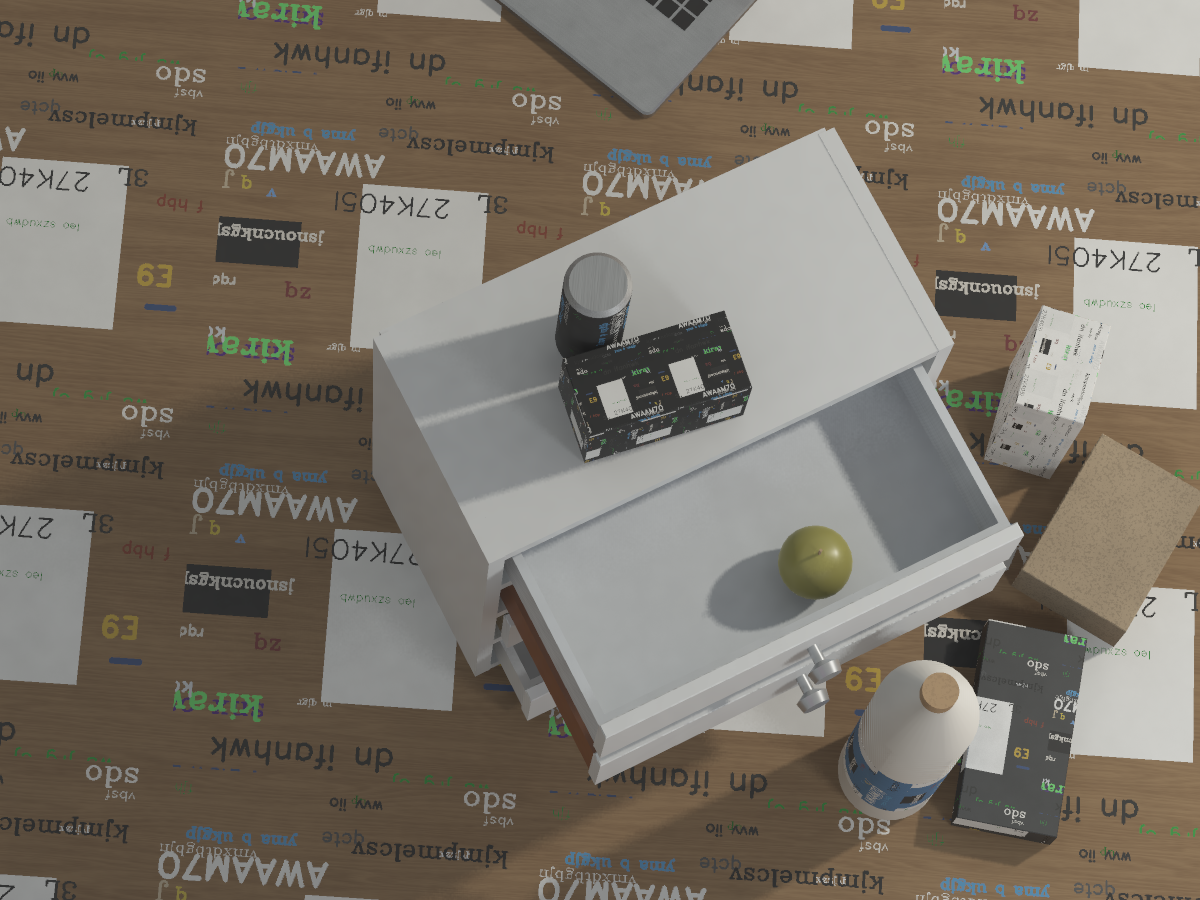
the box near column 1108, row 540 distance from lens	10.6 feet
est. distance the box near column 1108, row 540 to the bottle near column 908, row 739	1.2 feet
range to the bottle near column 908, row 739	9.7 feet
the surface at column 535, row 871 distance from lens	10.4 feet
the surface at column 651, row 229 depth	9.6 feet
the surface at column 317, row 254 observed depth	10.9 feet
